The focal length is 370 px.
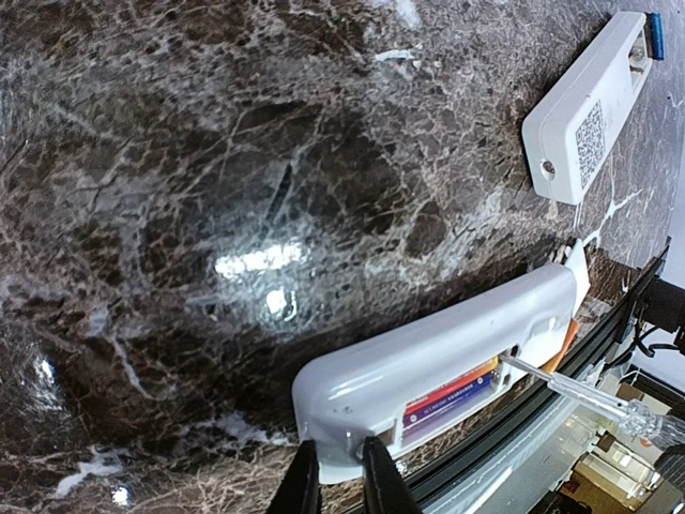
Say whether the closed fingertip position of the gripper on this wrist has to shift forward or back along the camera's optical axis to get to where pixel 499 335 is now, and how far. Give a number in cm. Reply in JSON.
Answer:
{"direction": "forward", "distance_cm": 1.8}

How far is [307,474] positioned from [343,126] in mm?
78

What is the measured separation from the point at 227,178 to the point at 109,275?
31mm

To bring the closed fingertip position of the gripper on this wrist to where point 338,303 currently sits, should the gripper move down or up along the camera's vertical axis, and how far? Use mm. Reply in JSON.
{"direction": "up", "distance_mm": 42}

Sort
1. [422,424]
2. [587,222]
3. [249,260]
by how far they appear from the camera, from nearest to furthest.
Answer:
[249,260], [422,424], [587,222]

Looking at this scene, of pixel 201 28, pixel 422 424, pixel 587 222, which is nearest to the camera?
pixel 201 28

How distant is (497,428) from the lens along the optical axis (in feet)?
0.671

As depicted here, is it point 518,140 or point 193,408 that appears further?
point 518,140

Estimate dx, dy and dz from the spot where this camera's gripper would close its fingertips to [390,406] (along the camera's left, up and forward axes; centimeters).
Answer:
(-1.3, 1.4, 0.0)

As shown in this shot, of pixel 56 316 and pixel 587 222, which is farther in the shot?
pixel 587 222

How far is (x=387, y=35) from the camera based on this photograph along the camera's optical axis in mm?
79

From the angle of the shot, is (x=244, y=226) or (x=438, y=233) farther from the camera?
(x=438, y=233)

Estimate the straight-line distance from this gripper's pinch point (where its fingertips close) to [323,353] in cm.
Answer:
2.9

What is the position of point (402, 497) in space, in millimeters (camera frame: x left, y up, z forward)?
(-14, -47, 61)

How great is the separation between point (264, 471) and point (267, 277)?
0.069 meters

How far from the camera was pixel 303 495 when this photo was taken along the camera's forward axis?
0.064m

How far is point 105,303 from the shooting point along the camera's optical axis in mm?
66

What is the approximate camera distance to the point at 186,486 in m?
0.091

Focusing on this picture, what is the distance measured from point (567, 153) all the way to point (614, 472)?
5.535 meters

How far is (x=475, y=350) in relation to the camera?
10.6 cm

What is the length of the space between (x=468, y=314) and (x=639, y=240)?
32.4 centimetres

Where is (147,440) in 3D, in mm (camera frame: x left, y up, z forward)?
(49, -48, 80)

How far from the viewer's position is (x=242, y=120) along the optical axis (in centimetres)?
6.9

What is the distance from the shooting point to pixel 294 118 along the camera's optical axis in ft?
0.245

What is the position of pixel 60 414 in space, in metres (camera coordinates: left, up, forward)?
(0.065, -0.037, 0.065)

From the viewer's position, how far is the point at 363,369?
3.61 inches

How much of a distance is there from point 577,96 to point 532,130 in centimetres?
2.5
